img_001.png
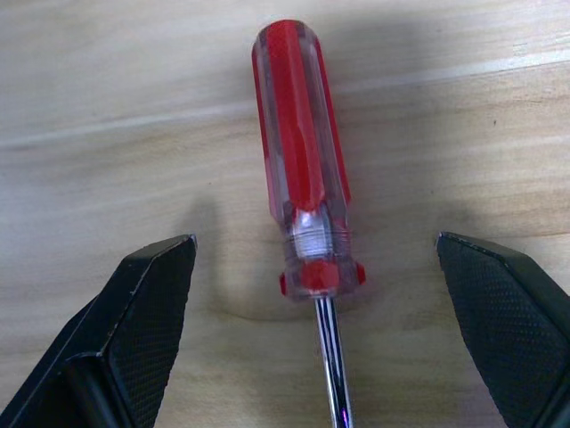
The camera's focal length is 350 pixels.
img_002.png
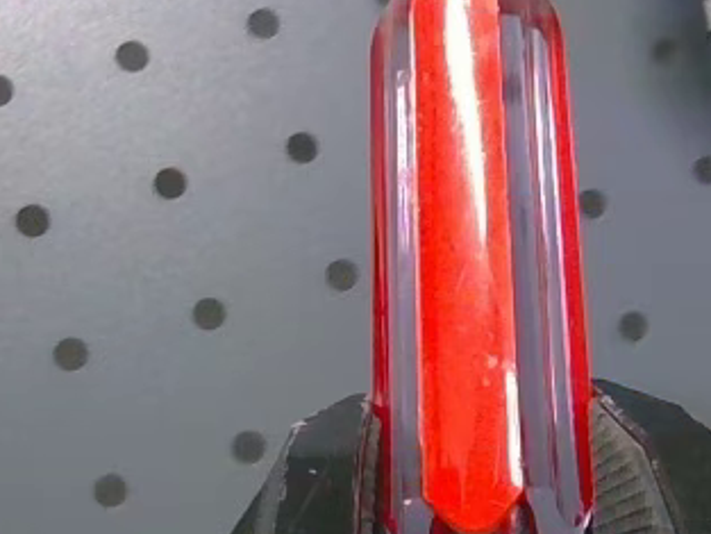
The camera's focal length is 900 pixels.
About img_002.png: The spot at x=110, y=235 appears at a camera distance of 7.7 inches.
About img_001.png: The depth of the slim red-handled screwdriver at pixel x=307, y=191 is 3.8 inches.
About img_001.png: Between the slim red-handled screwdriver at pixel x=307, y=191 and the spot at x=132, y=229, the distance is 2.7 inches.
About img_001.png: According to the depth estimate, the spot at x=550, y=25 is 4.9 inches from the camera.
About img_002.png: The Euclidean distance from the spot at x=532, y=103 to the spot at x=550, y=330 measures 1.0 inches.
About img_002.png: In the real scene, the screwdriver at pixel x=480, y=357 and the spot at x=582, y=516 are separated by 0.8 inches, point to point.
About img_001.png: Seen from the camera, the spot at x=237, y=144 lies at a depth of 5.1 inches.
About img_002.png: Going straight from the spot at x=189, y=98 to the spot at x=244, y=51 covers 0.6 inches.
